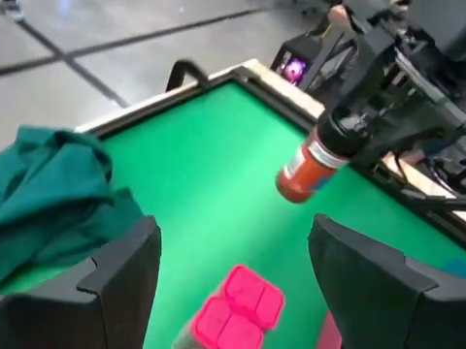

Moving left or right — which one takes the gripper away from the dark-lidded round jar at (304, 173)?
Left
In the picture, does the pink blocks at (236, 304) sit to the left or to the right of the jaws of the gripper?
Right
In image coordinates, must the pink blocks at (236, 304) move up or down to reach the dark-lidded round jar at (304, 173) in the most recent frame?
Up
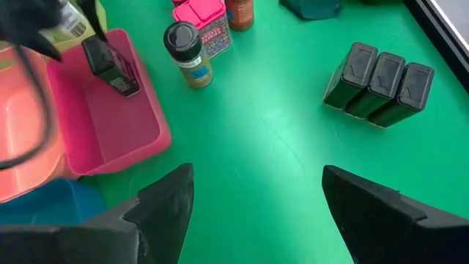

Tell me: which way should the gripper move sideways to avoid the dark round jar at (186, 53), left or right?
Right
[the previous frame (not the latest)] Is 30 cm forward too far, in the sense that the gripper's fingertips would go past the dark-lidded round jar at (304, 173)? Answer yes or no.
Yes
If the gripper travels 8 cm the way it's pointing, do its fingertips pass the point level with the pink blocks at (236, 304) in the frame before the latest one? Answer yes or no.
No
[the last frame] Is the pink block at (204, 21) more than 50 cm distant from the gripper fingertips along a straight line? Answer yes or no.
No
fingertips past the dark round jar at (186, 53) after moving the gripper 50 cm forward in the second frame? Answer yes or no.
Yes
